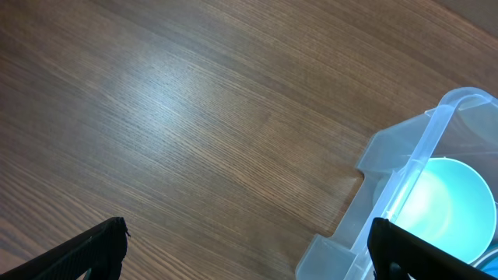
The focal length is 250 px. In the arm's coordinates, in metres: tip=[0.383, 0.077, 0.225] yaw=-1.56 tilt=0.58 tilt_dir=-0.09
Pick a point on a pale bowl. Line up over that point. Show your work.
Pale bowl: at (447, 203)
Going straight down, the gripper lands at: (236, 187)
Gap right in the picture ≈ 0.269 m
Gap up in the picture ≈ -0.018 m
Picture right, in the arm's axes = (cos(yaw), sin(yaw)) = (cos(-1.56), sin(-1.56)) = (0.011, -1.000)
Picture up, in the arm's axes = (-sin(yaw), cos(yaw)) = (1.000, 0.011)
Move = gap right × picture right + gap up × picture up = 0.269 × (0.011, -1.000) + (-0.018) × (1.000, 0.011) = (-0.015, -0.269) m
Target = tip + move = (0.383, 0.077) + (-0.015, -0.269) = (0.368, -0.192) m
Length of the move = √((-0.015)² + (-0.269)²) = 0.269 m
Lined up before moving (within 0.02 m)? 0.269 ≥ 0.02, so no
